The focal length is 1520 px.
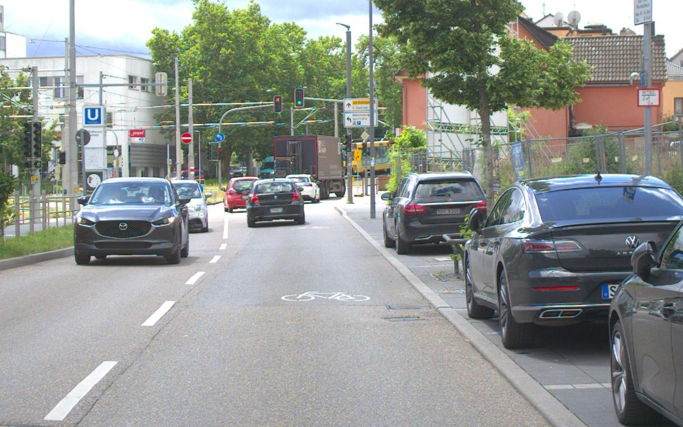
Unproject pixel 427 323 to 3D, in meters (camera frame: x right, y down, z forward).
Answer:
(0.88, 1.12, 15.55)

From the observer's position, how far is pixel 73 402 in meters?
10.2

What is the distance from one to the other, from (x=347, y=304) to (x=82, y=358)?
5583 mm

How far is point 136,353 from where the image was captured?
1289cm

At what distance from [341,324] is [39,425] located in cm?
639

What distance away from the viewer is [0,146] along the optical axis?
87.2 feet

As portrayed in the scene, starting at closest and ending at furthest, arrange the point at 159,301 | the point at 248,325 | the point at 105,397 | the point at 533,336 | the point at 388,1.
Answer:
1. the point at 105,397
2. the point at 533,336
3. the point at 248,325
4. the point at 159,301
5. the point at 388,1

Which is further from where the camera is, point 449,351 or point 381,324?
point 381,324

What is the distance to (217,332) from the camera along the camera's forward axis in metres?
14.8

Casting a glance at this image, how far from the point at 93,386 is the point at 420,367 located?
2.72 meters

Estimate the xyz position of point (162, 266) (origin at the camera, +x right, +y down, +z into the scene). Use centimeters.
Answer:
(-298, 87, 2515)

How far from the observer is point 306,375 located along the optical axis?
454 inches

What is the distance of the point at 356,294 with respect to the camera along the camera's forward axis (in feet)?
62.5

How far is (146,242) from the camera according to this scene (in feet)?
84.7

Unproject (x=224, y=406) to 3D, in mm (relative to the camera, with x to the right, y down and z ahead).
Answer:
(-770, 1263, 9992)

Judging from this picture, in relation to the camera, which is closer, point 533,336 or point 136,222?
point 533,336

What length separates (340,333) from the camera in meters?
14.6

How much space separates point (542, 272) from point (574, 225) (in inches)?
17.3

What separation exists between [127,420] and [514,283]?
4.37m

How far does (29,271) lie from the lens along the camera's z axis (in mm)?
22939

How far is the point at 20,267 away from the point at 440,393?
13963 mm

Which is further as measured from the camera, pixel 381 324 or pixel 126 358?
pixel 381 324

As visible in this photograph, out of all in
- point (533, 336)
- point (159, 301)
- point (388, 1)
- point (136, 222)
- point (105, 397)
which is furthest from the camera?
point (136, 222)
